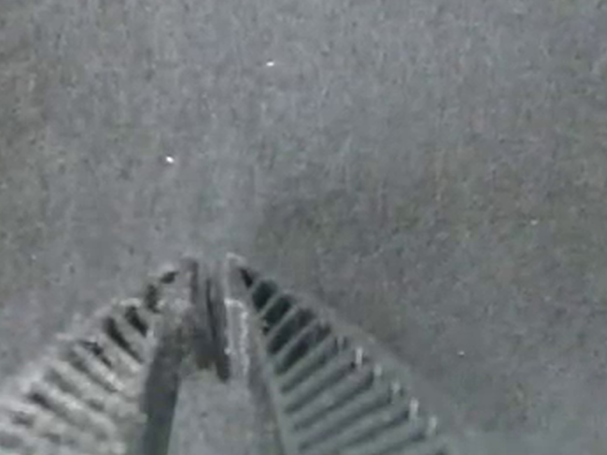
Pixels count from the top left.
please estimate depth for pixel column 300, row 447 approx. 0.096 metres
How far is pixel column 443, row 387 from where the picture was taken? approx. 0.151 metres
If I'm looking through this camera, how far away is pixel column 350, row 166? approx. 0.146 metres
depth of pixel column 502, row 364 approx. 0.151 metres
